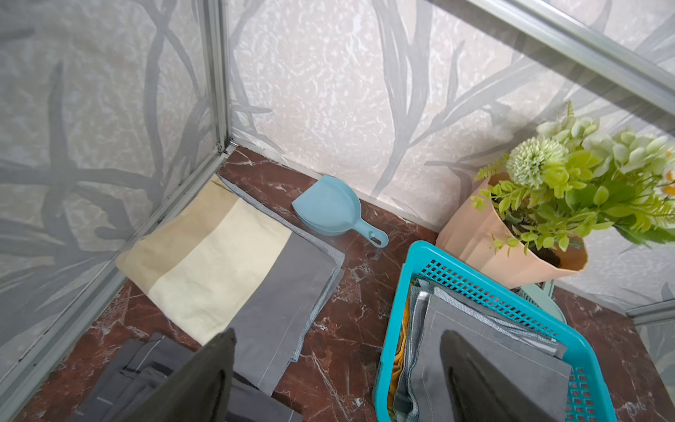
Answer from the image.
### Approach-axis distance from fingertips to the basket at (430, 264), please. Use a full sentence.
Projected onto the approach axis, the distance from the fingertips to the basket at (430, 264) comes to 27.4 centimeters.

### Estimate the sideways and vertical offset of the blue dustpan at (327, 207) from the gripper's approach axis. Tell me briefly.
It's 1.9 centimeters to the left and 14.1 centimeters down.

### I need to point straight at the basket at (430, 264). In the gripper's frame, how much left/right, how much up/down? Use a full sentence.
The gripper should go 16.9 centimeters to the right and 18.5 centimeters down.

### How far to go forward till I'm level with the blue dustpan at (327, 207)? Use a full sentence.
Measured along the approach axis, the fingertips are short of the blue dustpan at (327, 207) by 40.0 centimeters.

